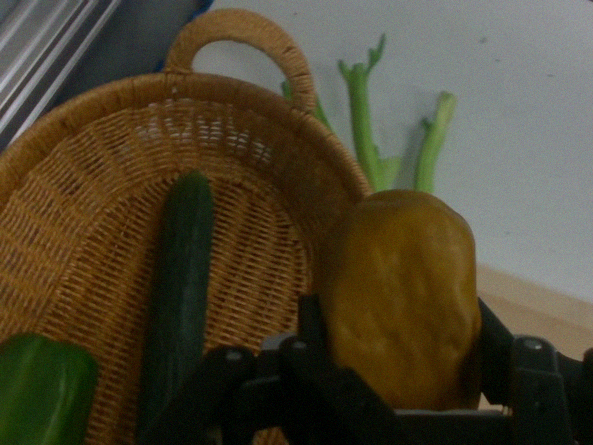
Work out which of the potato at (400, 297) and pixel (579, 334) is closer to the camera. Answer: potato at (400, 297)
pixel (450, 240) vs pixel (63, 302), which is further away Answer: pixel (63, 302)
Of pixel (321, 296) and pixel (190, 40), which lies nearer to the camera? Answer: pixel (321, 296)
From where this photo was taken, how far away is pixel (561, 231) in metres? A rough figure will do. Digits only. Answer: 0.45
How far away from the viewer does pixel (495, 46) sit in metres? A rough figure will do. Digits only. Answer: 0.51
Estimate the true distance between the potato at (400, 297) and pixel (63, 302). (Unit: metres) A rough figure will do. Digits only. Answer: 0.30
